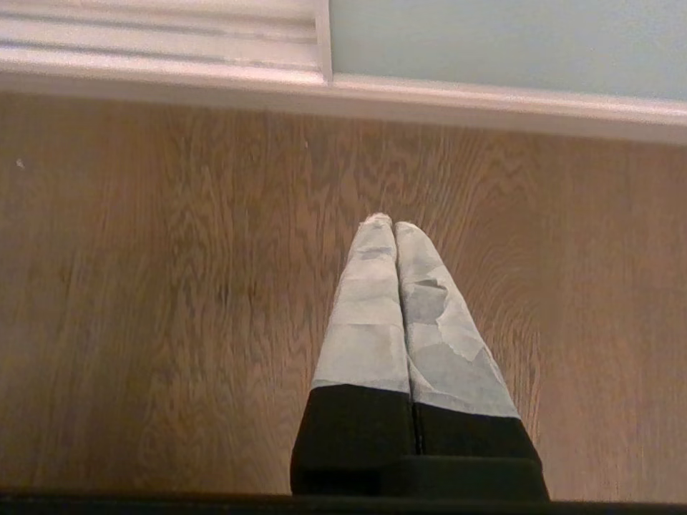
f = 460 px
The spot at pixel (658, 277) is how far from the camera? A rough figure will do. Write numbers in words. six hundred forty millimetres
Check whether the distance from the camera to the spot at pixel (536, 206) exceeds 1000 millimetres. no
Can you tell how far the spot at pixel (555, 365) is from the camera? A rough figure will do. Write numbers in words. six hundred sixteen millimetres
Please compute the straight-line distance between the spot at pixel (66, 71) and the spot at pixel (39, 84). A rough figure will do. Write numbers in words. sixty-eight millimetres
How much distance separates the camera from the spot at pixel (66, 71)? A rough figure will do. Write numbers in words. six hundred twelve millimetres
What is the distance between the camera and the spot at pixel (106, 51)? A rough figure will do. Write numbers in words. six hundred four millimetres
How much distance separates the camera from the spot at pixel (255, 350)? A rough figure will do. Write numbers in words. six hundred nine millimetres
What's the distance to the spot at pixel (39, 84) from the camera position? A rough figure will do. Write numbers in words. six hundred forty-six millimetres
